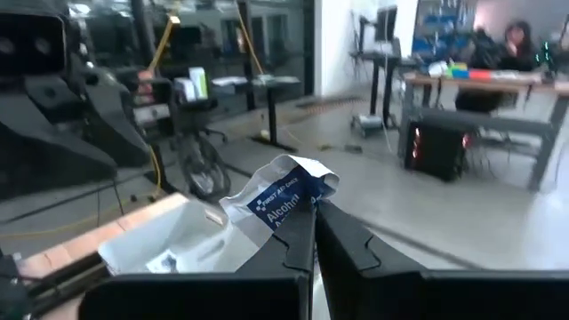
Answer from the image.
[request] Distance of the spot at column 279, row 152 relative to the table at column 498, row 77? Answer in m.
[reply] 2.08 m
[request] Depth of the table at column 498, row 77 from the viewer? Answer in m.
[reply] 2.14 m
[request] Which has more distance from the camera: the spot at column 279, row 152 or the grey tray at column 178, row 240?
[reply] the spot at column 279, row 152
[request] Given the spot at column 390, row 36 and the spot at column 143, row 264, return the one closer to the camera.
[reply] the spot at column 143, row 264
[request] For my depth test, please say which of the spot at column 105, row 105 and the spot at column 84, row 204 is the farther object.
[reply] the spot at column 84, row 204
